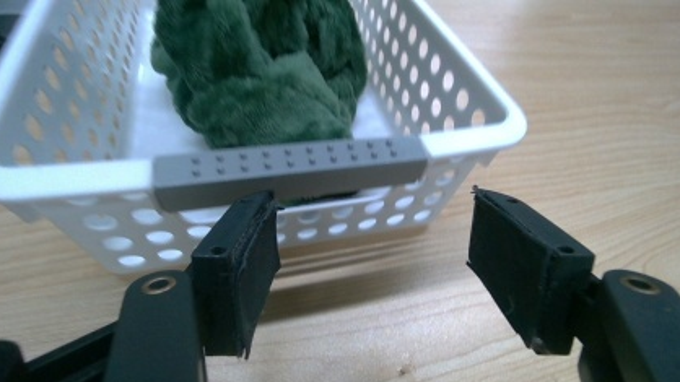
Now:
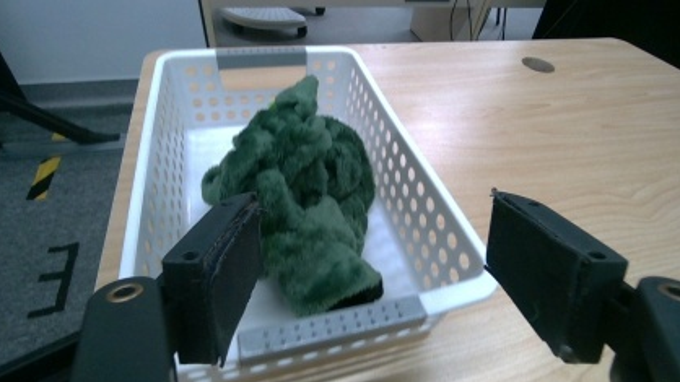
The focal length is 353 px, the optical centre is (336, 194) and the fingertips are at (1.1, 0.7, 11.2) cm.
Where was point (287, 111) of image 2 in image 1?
out of view
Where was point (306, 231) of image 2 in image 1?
[272, 74]
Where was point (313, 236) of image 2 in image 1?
[280, 80]
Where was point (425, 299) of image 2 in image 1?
[428, 140]
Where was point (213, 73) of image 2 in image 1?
out of view
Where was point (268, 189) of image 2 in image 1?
[220, 8]
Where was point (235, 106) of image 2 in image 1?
out of view
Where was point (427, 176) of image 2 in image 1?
[434, 28]
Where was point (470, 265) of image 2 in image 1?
[488, 120]
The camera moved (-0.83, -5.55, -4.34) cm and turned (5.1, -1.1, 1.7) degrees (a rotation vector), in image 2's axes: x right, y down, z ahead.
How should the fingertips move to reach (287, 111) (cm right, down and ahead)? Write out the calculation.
Match in image 1: out of view, so can't triangulate
Depth ≈ 23.2 cm
Right of the camera = (x − centre x) × depth ÷ focal length = (287 − 336) × 23.2 ÷ 353 = -3.2 cm
Down from the camera = (y − centre y) × depth ÷ focal length = (111 − 194) × 23.2 ÷ 353 = -5.5 cm
From the fingertips = (right, down, depth) − fingertips = (-3.2, -5.5, 23.2) − (1.1, 0.7, 11.2) = (-4.3, -6.2, 12.0) cm
Would closing now pinch that exact spot? no
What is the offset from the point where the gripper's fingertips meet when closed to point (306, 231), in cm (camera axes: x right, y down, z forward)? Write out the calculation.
Match in image 1: (272, 74)
Lens distortion: small
Corrected for the turn = (272, 74) rotated by (-5.1, 1.1, -1.7) degrees = (278, 110)
Shift in y = 110 − 231 = -121 px
Pixels from centre = 110 − 194 = -84 px
Depth = (focal length × move down − pixels from centre × move ahead) ÷ shift = (353 × (-5.55) − (-84) × (-4.34)) ÷ (-121) = (-1959.15 − 364.56) ÷ (-121) = -2323.71 ÷ (-121) = 19.2 cm
Right of the camera = (x − centre x) × depth ÷ focal length = (306 − 336) × 19.2 ÷ 353 = -1.6 cm
Down from the camera = (y − centre y) × depth ÷ focal length = (231 − 194) × 19.2 ÷ 353 = 2.0 cm
From the fingertips = (right, down, depth) − fingertips = (-1.6, 2.0, 19.2) − (1.1, 0.7, 11.2) = (-2.7, 1.3, 8.0) cm
Would closing now pinch that exact spot? no
